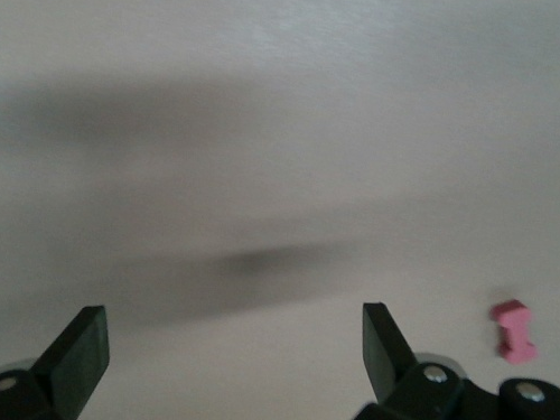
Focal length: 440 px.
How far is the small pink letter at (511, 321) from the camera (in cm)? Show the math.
Real size ≈ 3.5 cm
Endpoints: (507, 300), (521, 362)
Size in the image = √((521 − 507)² + (362 − 300)²) = 64 px
Distance from the camera = focal length × real size ÷ size in the image = 440 × 3.5 ÷ 64 = 24.1 cm
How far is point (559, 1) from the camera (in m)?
0.201
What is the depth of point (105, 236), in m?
0.201
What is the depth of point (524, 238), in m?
0.223
